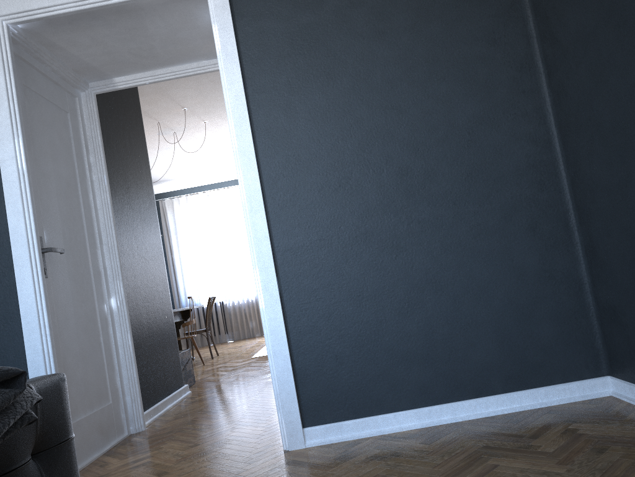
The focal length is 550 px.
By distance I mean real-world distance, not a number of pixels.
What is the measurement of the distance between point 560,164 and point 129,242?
2.84m

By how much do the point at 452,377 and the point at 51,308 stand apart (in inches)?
77.3

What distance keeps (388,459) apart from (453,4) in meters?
2.01

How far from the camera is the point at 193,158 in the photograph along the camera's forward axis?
28.2 feet

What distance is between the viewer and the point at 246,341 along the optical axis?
30.6ft

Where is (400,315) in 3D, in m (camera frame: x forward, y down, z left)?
(2.46, 0.31, -0.37)

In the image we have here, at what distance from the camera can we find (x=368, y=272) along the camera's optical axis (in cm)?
248

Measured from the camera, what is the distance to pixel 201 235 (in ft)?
33.2

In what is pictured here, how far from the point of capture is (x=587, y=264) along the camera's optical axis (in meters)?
2.42

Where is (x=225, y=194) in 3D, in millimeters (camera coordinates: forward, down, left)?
(10133, -968, 1697)

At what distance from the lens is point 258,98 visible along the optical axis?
2.55 meters

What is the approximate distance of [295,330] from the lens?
2.47 m

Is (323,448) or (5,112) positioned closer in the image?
(323,448)

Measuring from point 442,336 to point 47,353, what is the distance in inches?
70.1

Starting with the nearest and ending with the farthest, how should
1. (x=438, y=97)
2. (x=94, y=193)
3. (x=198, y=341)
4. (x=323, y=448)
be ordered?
1. (x=323, y=448)
2. (x=438, y=97)
3. (x=94, y=193)
4. (x=198, y=341)

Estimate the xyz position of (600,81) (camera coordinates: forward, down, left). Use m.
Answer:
(2.05, -0.62, -1.06)

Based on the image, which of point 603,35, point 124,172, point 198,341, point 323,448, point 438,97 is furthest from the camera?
point 198,341

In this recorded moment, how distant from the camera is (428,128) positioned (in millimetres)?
2510

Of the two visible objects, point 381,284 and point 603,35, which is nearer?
point 603,35

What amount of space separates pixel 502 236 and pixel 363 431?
3.48ft

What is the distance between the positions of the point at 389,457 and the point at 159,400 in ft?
7.67

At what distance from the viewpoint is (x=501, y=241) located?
2.46 metres

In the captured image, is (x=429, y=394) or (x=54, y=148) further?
(x=54, y=148)
